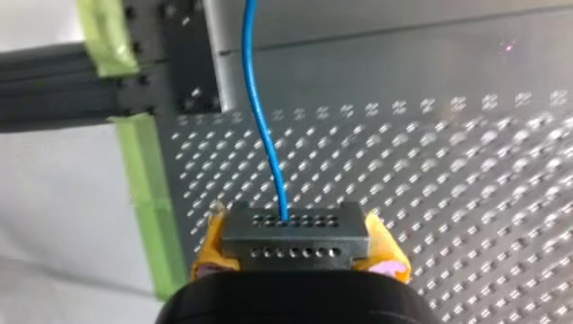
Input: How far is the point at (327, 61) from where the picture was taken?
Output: 0.312m
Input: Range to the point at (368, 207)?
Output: 0.334m
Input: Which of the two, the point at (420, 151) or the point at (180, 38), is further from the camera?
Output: the point at (180, 38)
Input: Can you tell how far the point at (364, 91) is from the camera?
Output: 0.308m
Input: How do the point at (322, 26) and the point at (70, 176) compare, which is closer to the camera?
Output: the point at (322, 26)
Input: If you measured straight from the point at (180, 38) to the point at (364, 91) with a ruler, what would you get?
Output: 0.167m
